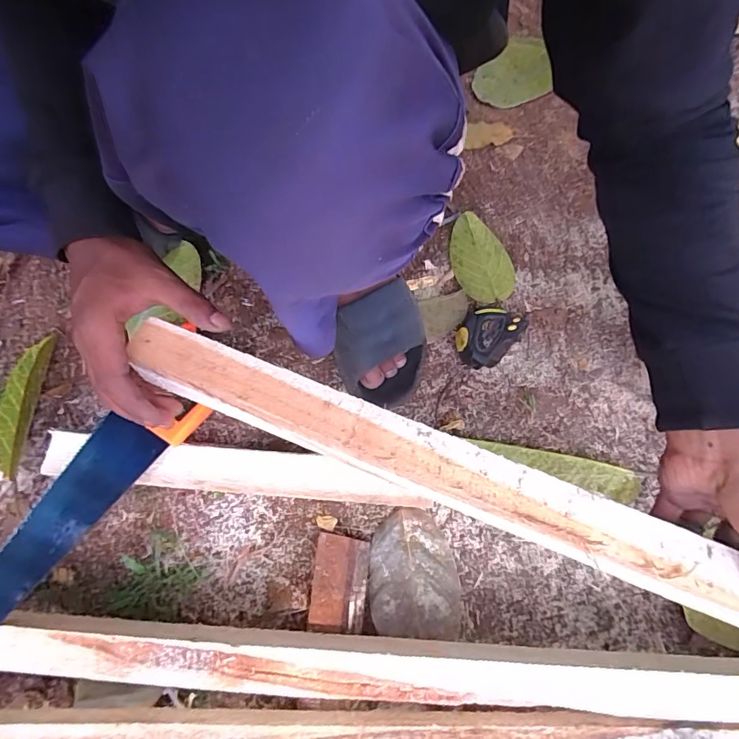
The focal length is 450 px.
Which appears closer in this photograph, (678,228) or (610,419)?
(678,228)

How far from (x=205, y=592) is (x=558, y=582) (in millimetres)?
392

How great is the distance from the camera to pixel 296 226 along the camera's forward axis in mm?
178

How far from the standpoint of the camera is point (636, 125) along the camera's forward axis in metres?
0.287

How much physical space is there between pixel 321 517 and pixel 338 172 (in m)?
0.431

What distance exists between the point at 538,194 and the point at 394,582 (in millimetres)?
559

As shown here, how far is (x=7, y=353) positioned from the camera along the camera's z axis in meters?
0.656

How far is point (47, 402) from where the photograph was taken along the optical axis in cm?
60.3

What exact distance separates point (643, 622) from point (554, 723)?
0.159 meters

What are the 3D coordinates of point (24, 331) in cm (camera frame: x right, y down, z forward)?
(-51.0, -5.7, 66.0)

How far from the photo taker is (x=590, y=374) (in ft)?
1.863

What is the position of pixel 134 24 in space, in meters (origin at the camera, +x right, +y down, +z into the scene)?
(-0.074, -0.109, 0.141)

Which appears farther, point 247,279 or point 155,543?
point 247,279

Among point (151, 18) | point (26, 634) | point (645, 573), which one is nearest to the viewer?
point (151, 18)

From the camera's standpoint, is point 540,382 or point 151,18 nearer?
point 151,18

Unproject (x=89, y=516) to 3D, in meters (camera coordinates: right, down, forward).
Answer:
(-0.287, 0.150, 0.457)

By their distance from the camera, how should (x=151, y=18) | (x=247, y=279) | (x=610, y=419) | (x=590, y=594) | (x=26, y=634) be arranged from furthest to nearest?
1. (x=247, y=279)
2. (x=610, y=419)
3. (x=590, y=594)
4. (x=26, y=634)
5. (x=151, y=18)

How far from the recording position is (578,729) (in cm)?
40.7

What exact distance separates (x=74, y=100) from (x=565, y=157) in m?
0.620

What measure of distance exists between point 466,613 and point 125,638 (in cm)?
33.7

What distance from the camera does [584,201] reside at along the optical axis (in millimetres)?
644

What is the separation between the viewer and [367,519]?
1.700 ft

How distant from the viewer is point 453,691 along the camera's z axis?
0.383 m
